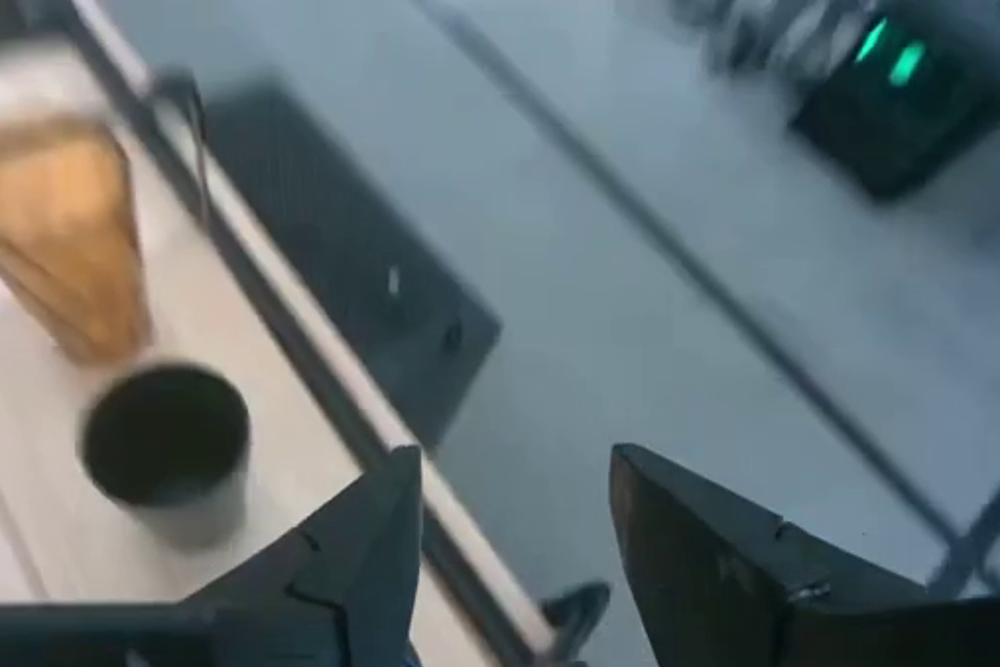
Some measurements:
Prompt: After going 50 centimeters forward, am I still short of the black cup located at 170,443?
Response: no

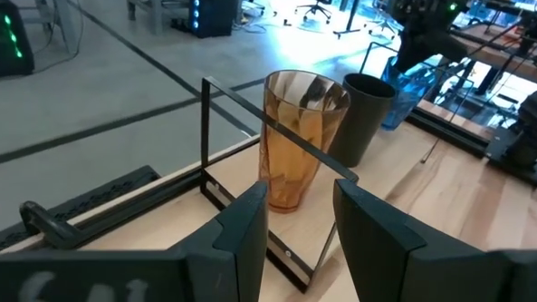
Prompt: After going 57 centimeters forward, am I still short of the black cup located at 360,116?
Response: no

